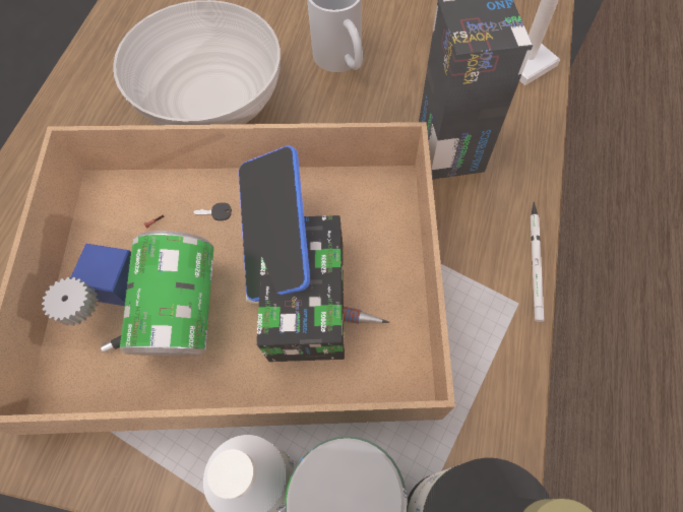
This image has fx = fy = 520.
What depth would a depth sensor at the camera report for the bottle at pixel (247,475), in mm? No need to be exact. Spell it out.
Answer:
three hundred forty-seven millimetres
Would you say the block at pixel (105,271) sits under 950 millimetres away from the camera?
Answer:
yep
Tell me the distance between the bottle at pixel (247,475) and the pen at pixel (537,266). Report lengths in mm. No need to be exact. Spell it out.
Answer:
three hundred sixty-seven millimetres
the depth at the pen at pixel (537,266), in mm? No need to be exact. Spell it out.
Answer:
five hundred forty-nine millimetres
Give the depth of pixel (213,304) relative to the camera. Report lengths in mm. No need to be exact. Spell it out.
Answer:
five hundred forty-nine millimetres
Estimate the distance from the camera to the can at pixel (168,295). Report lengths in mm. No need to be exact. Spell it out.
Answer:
four hundred sixty-nine millimetres
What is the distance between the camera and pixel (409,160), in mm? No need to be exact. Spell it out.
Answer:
six hundred eight millimetres
